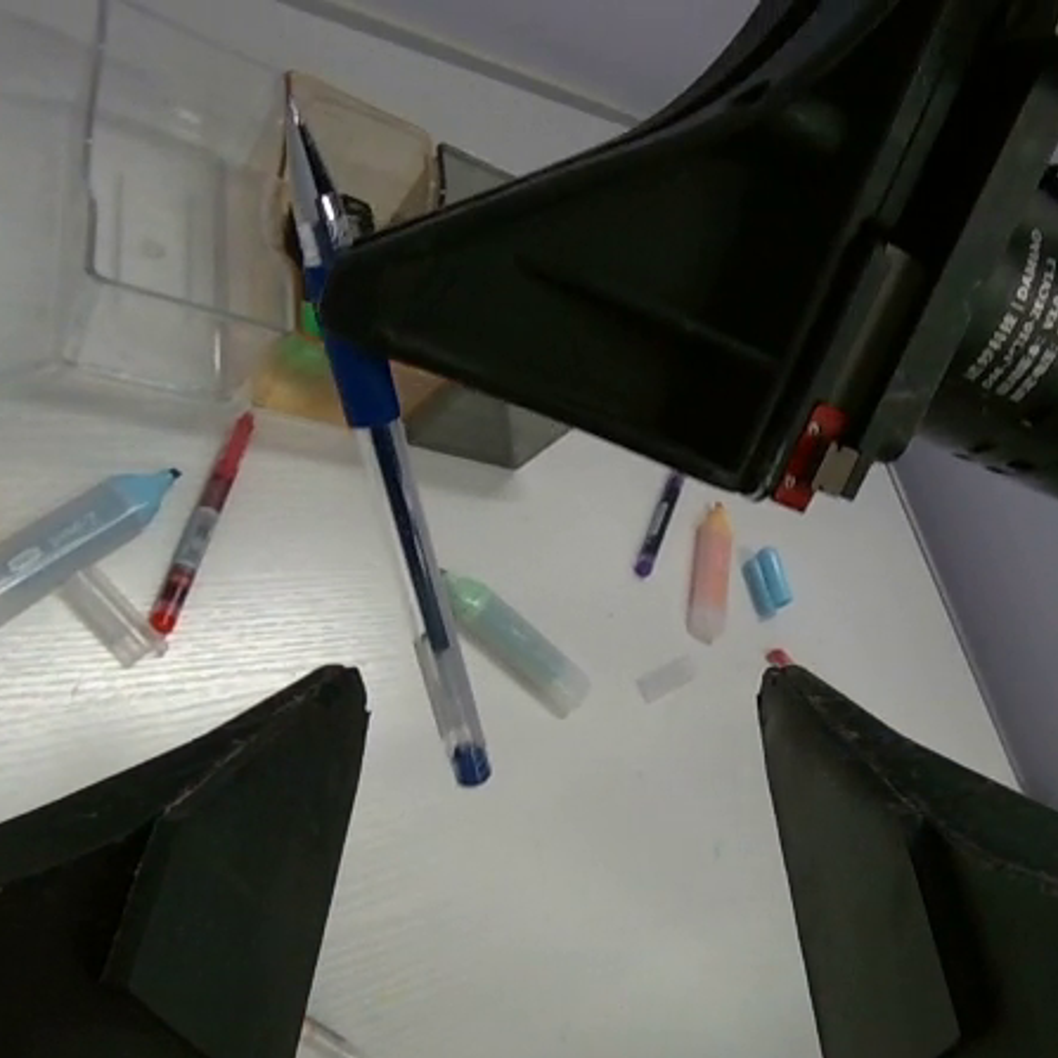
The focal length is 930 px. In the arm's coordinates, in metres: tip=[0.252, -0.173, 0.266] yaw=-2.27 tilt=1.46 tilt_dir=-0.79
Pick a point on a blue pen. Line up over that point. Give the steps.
Blue pen: pixel (365, 384)
Where the gripper would land: (135, 926)
Offset right in the picture ≈ -0.036 m, after correcting for the viewing angle (in raw pixels, the point is right of the landing spot)
Offset up in the picture ≈ 0.049 m
Picture right, in the arm's axes = (cos(yaw), sin(yaw)) = (cos(-2.27), sin(-2.27)) = (-0.644, -0.765)
Picture up, in the arm's axes = (-sin(yaw), cos(yaw)) = (0.765, -0.644)
Move = offset right * picture right + offset up * picture up = -0.036 * (-0.644, -0.765) + 0.049 * (0.765, -0.644) = (0.061, -0.004) m
Goal = tip + move = (0.252, -0.173) + (0.061, -0.004) = (0.313, -0.177) m
Distance to move = sqrt(0.061^2 + (-0.004)^2) = 0.061 m
Already lined up (within 0.02 m)? 0.061 >= 0.02, so no
